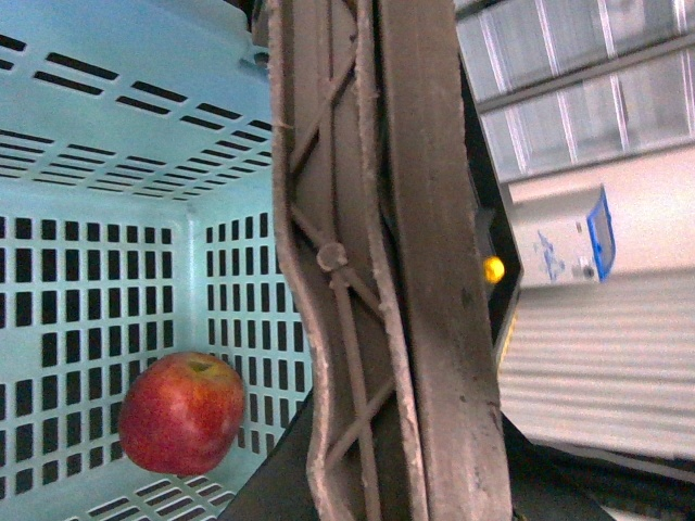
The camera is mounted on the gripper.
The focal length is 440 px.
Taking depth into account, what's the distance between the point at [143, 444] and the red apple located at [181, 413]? Estimated: 3.3 cm.
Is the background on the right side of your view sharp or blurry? The background on the right looks blurry.
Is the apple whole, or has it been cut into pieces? The apple is whole.
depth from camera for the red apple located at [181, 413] It's about 28.0 cm away.
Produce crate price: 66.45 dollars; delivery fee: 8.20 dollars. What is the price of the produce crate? 66.45 dollars
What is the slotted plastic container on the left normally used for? It is normally used for holding or storing things.
